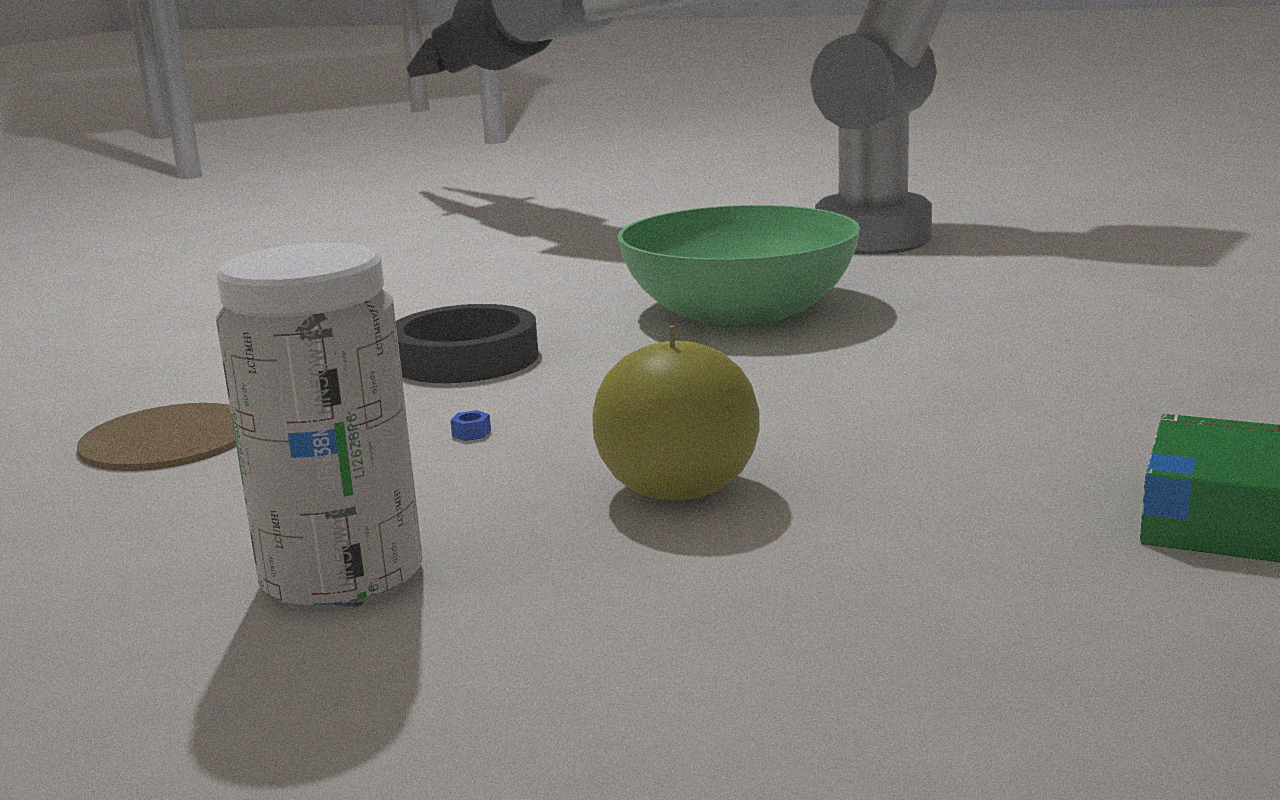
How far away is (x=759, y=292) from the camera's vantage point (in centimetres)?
88.2

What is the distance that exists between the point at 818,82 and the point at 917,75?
78 mm

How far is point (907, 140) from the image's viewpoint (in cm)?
110.5

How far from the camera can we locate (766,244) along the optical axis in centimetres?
101.7

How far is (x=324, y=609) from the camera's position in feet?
1.875

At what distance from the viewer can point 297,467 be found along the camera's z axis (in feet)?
1.788

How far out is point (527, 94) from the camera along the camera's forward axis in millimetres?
2213

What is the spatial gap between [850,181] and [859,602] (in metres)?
0.614

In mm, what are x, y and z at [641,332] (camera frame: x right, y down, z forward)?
(1, -46, 930)

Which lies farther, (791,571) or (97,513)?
(97,513)

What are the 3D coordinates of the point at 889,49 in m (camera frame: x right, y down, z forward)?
(0.193, -0.271, 1.053)

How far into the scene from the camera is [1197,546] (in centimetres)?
58.3

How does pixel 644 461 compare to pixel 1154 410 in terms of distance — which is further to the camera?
pixel 1154 410

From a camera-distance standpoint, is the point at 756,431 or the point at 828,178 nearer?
the point at 756,431

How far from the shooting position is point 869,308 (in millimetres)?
957

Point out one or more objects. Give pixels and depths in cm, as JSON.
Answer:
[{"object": "bowl", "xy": [739, 279], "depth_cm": 87.4}, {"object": "jar", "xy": [319, 423], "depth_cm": 53.9}]

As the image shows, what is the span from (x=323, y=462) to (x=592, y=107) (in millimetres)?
1550

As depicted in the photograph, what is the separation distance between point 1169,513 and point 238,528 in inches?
16.80
